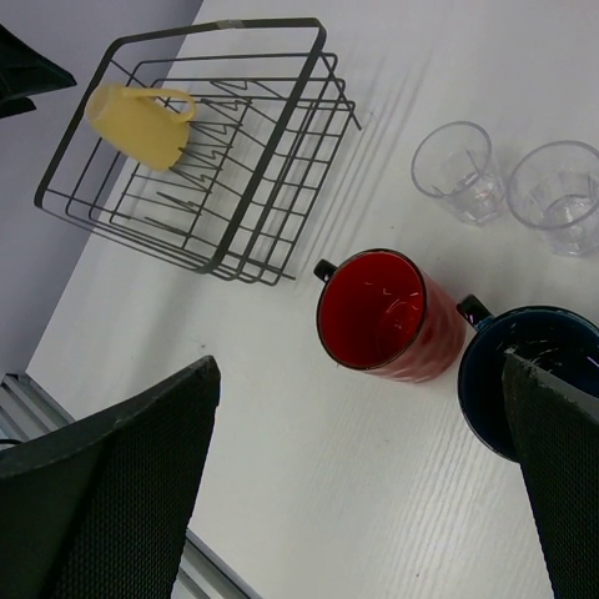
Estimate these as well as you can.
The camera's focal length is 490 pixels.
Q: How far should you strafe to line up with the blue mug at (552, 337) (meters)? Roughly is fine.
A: Compared with the fingertips, the blue mug at (552, 337) sits off to the side by 0.12 m right.
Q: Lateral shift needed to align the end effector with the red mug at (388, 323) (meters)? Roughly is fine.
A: The TCP must translate sideways to align with the red mug at (388, 323), by 0.02 m right.
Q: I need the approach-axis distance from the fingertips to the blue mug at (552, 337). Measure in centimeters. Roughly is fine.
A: The approach-axis offset between the TCP and the blue mug at (552, 337) is 9 cm.
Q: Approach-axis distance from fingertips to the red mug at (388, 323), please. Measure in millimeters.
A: The red mug at (388, 323) lies ahead of the gripper tips, along the gripper axis, by 172 mm.
